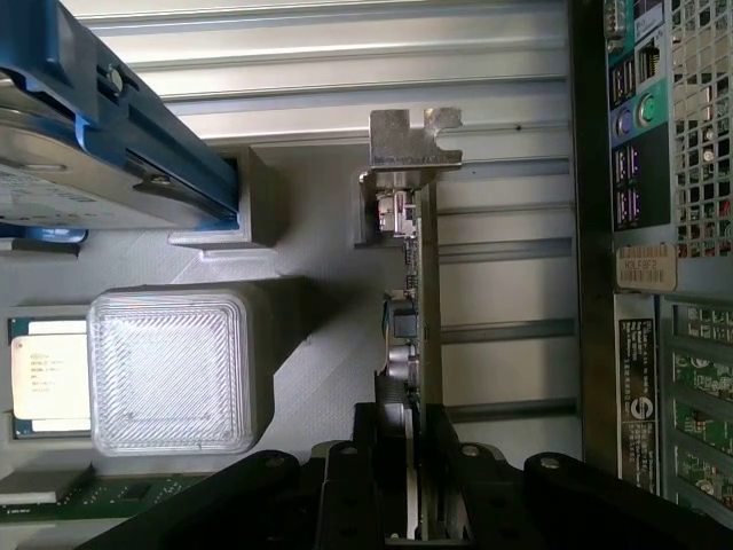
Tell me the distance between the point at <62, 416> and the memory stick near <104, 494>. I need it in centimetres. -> My estimate is 3.9 cm.
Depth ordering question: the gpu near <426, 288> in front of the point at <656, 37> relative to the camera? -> yes
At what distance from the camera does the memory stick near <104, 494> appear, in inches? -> It's roughly 7.8 in from the lens.
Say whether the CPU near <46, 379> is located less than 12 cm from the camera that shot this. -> no
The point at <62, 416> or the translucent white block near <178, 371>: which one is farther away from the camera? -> The point at <62, 416> is deeper.
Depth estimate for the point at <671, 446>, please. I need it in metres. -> Looks like 0.200 m.
